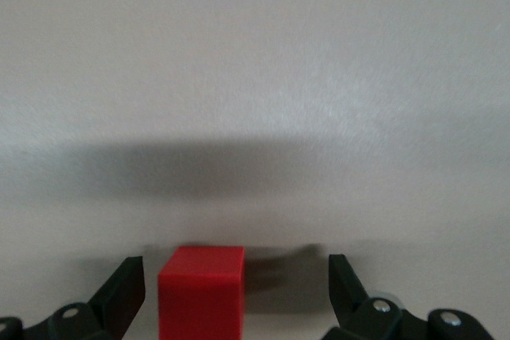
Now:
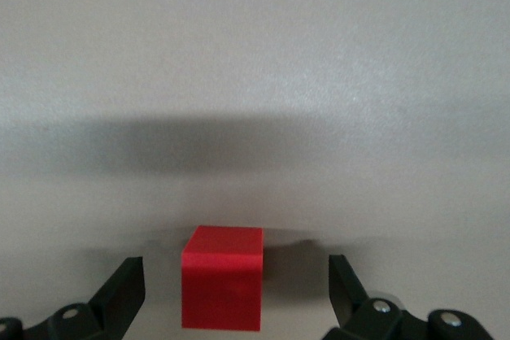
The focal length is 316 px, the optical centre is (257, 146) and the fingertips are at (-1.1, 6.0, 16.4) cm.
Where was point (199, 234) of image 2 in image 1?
[178, 254]
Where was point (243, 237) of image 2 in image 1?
[223, 255]
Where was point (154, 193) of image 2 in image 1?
[147, 214]
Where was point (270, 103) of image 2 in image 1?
[248, 122]
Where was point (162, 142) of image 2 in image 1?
[151, 166]
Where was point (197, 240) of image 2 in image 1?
[175, 259]
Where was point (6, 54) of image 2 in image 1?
out of view
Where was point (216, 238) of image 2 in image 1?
[198, 256]
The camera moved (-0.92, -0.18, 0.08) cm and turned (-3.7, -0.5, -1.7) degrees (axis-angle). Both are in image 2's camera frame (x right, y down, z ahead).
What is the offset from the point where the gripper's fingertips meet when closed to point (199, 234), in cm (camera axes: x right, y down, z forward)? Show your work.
Same point in image 1: (178, 254)
Lens distortion: small
Corrected for the turn = (178, 254) rotated by (3.7, 0.5, 1.7) degrees = (180, 229)
Shift in x = 180 - 199 = -19 px
Pixels from centre = 180 - 257 = -77 px
Depth = (focal length · move right - pixels from centre · move ahead) / shift = (316 · (-0.92) - (-77) · 0.08) / (-19) = (-290.72 - (-6.16)) / (-19) = -284.56 / (-19) = 15.0 cm
Right of the camera = (x - centre x) · depth / focal length = (199 - 257) · 15.0 / 316 = -2.8 cm
Down from the camera = (y - centre y) · depth / focal length = (234 - 146) · 15.0 / 316 = 4.2 cm
From the fingertips = (right, down, depth) - fingertips = (-2.8, 4.2, 15.0) - (-1.1, 6.0, 16.4) = (-1.7, -1.8, -1.4) cm
Would the fingertips close on that exact spot? no
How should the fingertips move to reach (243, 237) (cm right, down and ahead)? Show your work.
Same point in image 1: (223, 255)
Lens distortion: small
Corrected for the turn = (223, 255) rotated by (3.7, 0.5, 1.7) degrees = (224, 232)
Shift in x = 224 - 243 = -19 px
Pixels from centre = 224 - 257 = -33 px
Depth = (focal length · move right - pixels from centre · move ahead) / shift = (316 · (-0.92) - (-33) · 0.08) / (-19) = (-290.72 - (-2.64)) / (-19) = -288.08 / (-19) = 15.2 cm
Right of the camera = (x - centre x) · depth / focal length = (243 - 257) · 15.2 / 316 = -0.7 cm
Down from the camera = (y - centre y) · depth / focal length = (237 - 146) · 15.2 / 316 = 4.4 cm
From the fingertips = (right, down, depth) - fingertips = (-0.7, 4.4, 15.2) - (-1.1, 6.0, 16.4) = (0.4, -1.6, -1.2) cm
Would the fingertips close on that exact spot? maybe
